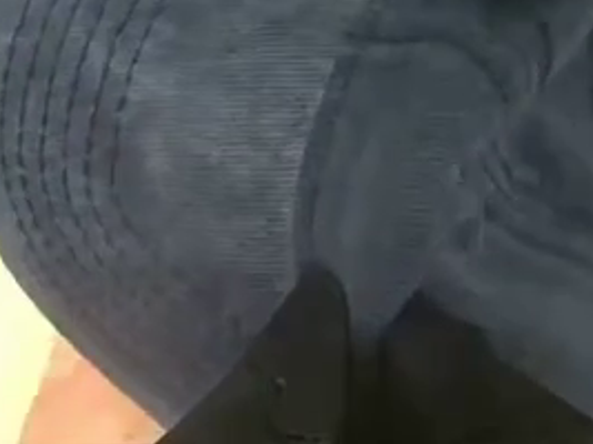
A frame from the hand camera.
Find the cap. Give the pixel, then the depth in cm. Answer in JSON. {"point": [240, 107], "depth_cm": 11.4}
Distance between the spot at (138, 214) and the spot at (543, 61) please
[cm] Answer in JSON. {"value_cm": 7.1}
